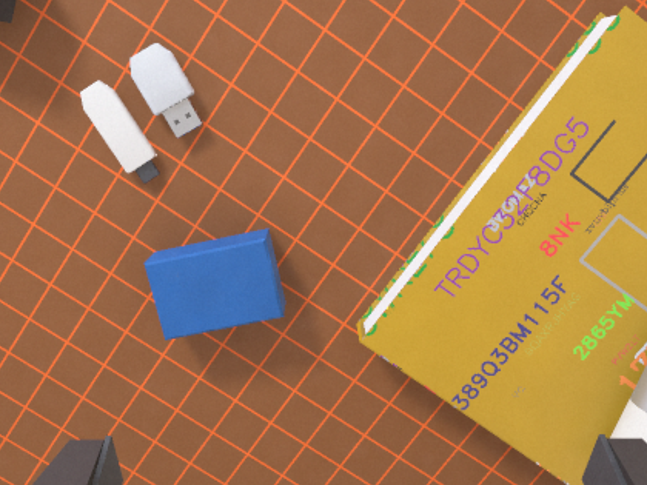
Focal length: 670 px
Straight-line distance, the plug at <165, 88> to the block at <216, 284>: 8.0 cm.
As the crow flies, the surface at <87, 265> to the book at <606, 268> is 21.4 cm.
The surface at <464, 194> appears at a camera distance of 28.1 cm.
